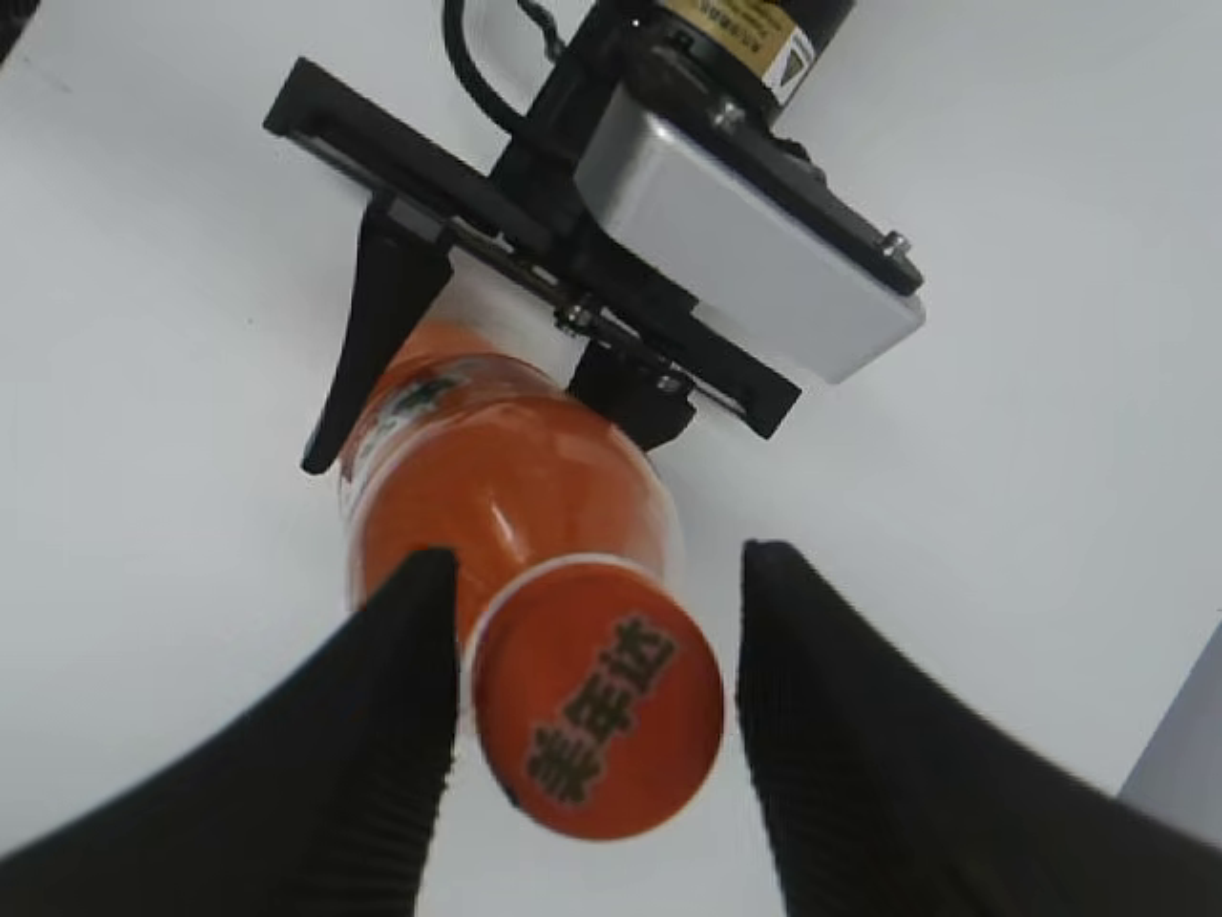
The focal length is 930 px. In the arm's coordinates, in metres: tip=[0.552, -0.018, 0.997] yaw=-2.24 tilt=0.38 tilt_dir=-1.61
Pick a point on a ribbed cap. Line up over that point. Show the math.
Ribbed cap: pixel (596, 721)
Spot straight below the gripper: (606, 622)
Offset right in the image ≈ -0.008 m
Offset up in the image ≈ -0.003 m
Image right, in the arm's axes = (cos(yaw), sin(yaw)) = (cos(-2.24), sin(-2.24)) = (-0.620, -0.784)
Image up, in the arm's axes = (-sin(yaw), cos(yaw)) = (0.784, -0.620)
Move = offset right × image right + offset up × image up = -0.008 × (-0.620, -0.784) + (-0.003) × (0.784, -0.620) = (0.003, 0.008) m
Goal = tip + move = (0.552, -0.018) + (0.003, 0.008) = (0.555, -0.010) m
Length of the move = √(0.003² + 0.008²) = 0.009 m
Lined up already (within 0.02 m)? 0.009 < 0.02, so yes
